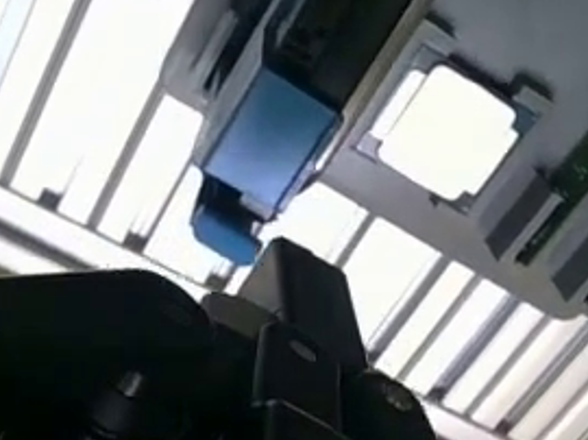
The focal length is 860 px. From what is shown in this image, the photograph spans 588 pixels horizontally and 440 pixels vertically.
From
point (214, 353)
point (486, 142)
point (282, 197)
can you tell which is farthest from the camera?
point (486, 142)

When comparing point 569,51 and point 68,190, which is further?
point 68,190

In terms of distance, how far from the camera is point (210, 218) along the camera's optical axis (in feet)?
0.63

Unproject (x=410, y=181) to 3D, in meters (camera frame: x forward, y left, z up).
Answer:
(0.352, -0.046, 0.015)

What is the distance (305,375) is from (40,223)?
0.28m

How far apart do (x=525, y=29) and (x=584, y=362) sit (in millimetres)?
159

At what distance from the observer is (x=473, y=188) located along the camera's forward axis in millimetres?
343

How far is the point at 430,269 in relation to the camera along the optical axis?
1.242ft

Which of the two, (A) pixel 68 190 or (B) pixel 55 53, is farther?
(A) pixel 68 190

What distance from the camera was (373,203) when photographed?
35.8 cm

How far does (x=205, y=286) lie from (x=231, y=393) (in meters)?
0.28

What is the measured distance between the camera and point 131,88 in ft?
1.13

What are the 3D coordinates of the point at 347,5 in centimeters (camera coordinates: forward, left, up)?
(18.3, -1.1, 4.3)

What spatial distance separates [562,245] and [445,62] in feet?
0.32

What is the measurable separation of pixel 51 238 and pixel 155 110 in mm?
75

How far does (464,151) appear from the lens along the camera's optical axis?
13.23 inches

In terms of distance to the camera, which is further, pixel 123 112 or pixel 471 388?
pixel 471 388

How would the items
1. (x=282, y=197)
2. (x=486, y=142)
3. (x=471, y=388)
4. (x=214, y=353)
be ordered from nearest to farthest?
(x=214, y=353) → (x=282, y=197) → (x=486, y=142) → (x=471, y=388)

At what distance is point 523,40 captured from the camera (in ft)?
1.09

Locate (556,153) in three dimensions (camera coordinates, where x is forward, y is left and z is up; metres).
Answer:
(0.350, -0.104, 0.026)

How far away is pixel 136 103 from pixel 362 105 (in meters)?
0.17

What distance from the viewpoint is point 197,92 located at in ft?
1.11

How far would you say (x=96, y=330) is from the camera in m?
0.10
